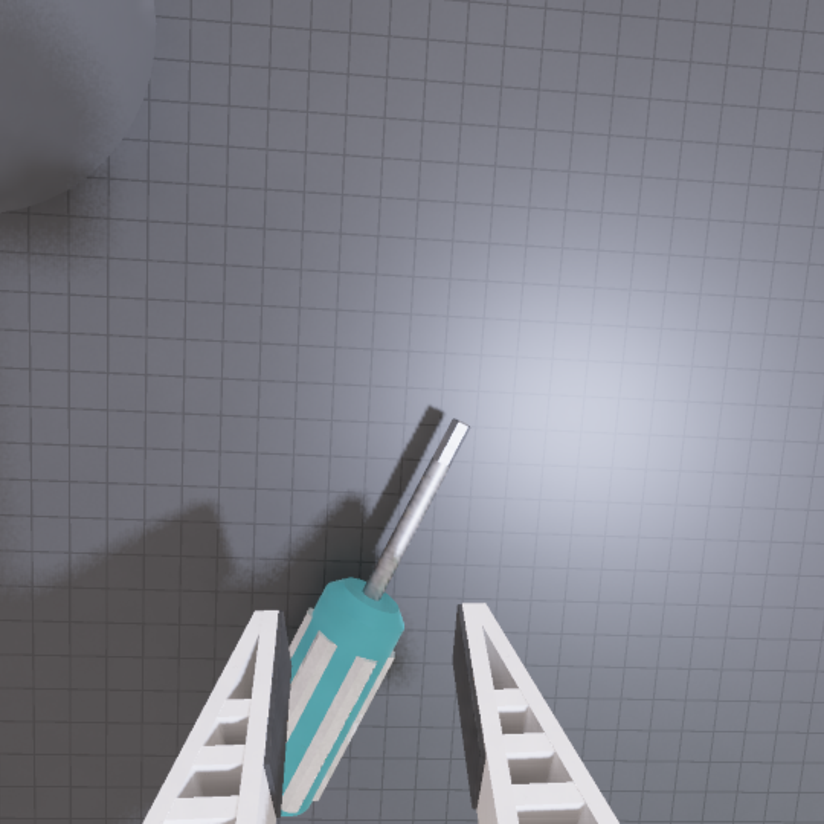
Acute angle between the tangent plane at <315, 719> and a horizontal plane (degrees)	5
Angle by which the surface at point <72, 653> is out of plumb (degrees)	90
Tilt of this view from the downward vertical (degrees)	10
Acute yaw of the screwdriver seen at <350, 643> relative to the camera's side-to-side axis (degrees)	63
